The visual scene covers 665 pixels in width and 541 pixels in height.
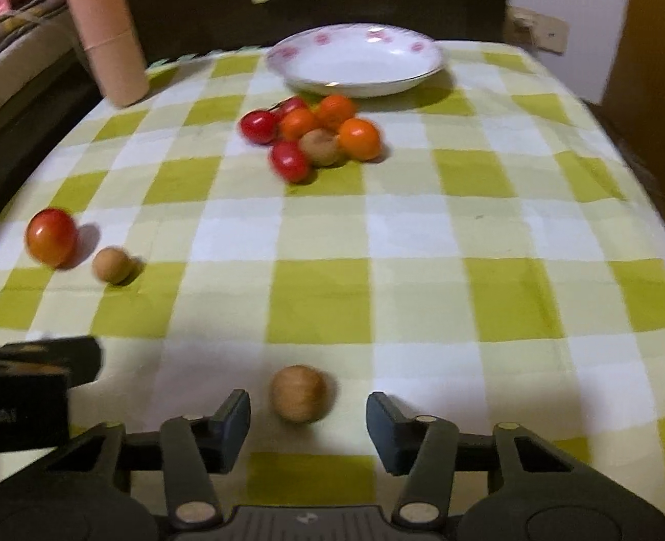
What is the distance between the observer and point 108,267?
0.672 ft

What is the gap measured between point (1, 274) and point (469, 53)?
1.811ft

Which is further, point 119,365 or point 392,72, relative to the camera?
point 392,72

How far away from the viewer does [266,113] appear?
11.48 inches

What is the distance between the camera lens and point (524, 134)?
0.300 m

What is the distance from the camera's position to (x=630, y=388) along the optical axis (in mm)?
160

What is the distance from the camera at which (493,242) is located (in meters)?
0.229

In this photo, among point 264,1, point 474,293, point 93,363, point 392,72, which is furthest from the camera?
point 264,1

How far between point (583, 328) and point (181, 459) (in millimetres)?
215

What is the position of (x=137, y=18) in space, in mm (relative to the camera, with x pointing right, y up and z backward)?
(-265, 371, -402)

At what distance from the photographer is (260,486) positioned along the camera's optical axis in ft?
0.478

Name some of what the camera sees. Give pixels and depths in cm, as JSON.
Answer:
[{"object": "white flowered plate", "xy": [357, 60], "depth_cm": 38.7}, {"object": "brown longan", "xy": [112, 264], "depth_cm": 20.6}, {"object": "big red tomato", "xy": [51, 236], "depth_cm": 20.7}, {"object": "tall pink ribbed cylinder", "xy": [109, 32], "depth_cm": 29.8}]

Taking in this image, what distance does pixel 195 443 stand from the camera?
0.076 meters

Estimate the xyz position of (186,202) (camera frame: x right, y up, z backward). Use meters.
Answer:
(-0.107, 0.052, -0.264)

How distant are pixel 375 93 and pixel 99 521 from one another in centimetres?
34.5

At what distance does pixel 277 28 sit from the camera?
1.412ft

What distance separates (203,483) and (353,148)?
0.251m
